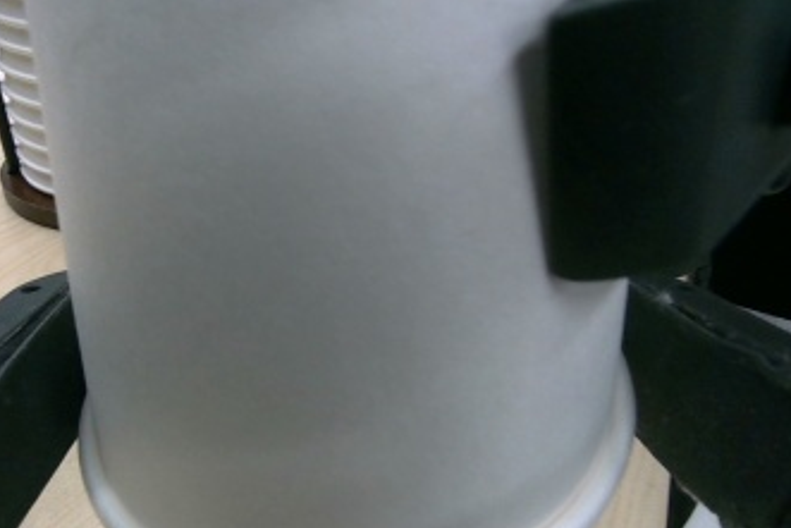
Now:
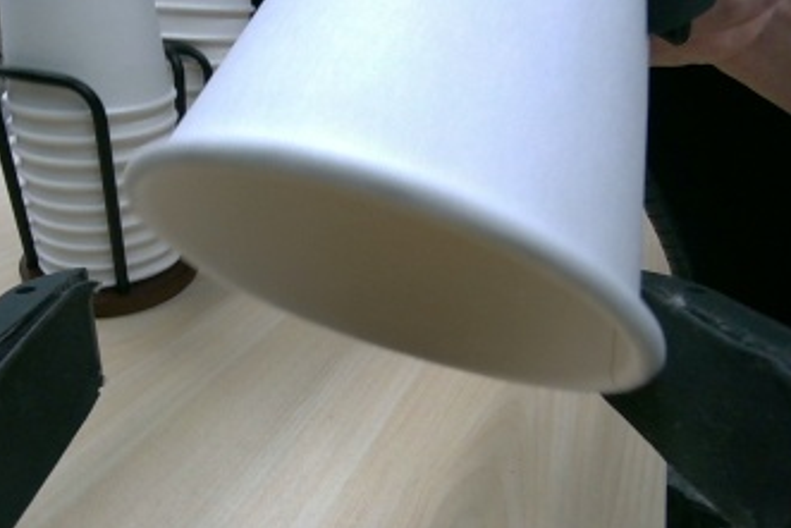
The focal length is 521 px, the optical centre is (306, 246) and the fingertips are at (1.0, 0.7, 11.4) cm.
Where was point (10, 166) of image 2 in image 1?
out of view
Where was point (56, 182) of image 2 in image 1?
[34, 76]
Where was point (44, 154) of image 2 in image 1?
[23, 43]
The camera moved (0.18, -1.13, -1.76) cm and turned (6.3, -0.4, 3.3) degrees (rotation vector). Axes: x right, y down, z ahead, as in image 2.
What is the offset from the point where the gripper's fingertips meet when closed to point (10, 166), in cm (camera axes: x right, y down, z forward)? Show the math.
In image 1: out of view, so can't triangulate
Depth by eye ≈ 26.9 cm
Right of the camera = (x - centre x) * depth / focal length = (10 - 306) * 26.9 / 521 = -15.3 cm
Down from the camera = (y - centre y) * depth / focal length = (166 - 246) * 26.9 / 521 = -4.1 cm
Offset = (right, down, depth) - fingertips = (-15.3, -4.1, 26.9) - (1.0, 0.7, 11.4) = (-16.3, -4.8, 15.5) cm
Is that point where the fingertips would close? no
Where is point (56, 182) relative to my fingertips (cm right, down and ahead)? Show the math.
In image 1: (34, 76)
Lens distortion: small
Corrected for the turn = (34, 76) rotated by (-6.3, 0.4, -3.3) degrees = (39, 153)
Disparity in y = 153 - 182 = -29 px
Pixels from centre = 153 - 246 = -93 px
Depth = (focal length * move down - pixels from centre * move ahead) / disparity = (521 * (-1.13) - (-93) * (-1.76)) / (-29) = (-588.73 - 163.68) / (-29) = -752.41 / (-29) = 25.9 cm
Right of the camera = (x - centre x) * depth / focal length = (56 - 306) * 25.9 / 521 = -12.4 cm
Down from the camera = (y - centre y) * depth / focal length = (182 - 246) * 25.9 / 521 = -3.2 cm
Offset = (right, down, depth) - fingertips = (-12.4, -3.2, 25.9) - (1.0, 0.7, 11.4) = (-13.4, -3.9, 14.5) cm
Is that point where the fingertips would close? no
